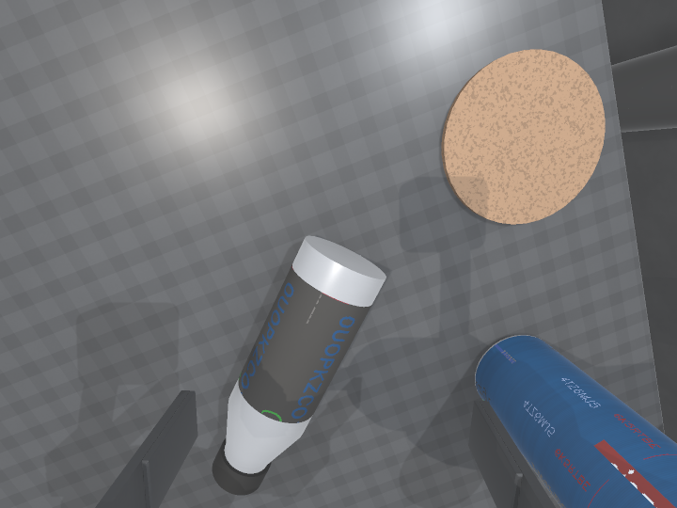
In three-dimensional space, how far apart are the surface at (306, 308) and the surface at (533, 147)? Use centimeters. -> 14.6
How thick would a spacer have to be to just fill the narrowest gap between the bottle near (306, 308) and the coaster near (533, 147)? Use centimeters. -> 5.8
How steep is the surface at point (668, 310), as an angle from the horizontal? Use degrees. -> 90
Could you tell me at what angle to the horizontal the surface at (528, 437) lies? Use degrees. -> 90
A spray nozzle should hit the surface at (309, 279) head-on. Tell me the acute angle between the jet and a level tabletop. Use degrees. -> 51
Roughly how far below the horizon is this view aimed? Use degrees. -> 74
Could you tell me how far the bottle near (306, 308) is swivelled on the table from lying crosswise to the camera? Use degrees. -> 64
